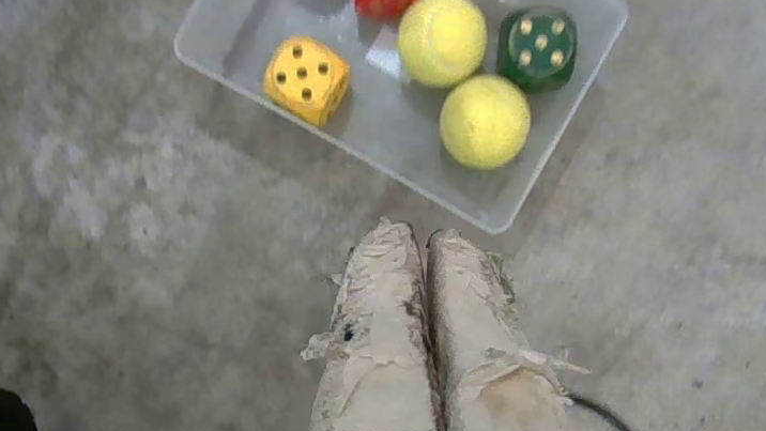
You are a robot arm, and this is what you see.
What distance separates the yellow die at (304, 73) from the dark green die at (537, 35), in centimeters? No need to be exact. 16 cm
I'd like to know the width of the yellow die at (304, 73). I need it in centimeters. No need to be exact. 6 cm
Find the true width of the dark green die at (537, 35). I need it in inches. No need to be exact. 2 in
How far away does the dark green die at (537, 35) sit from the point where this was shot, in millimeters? 477 mm
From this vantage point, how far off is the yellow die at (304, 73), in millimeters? 491 mm
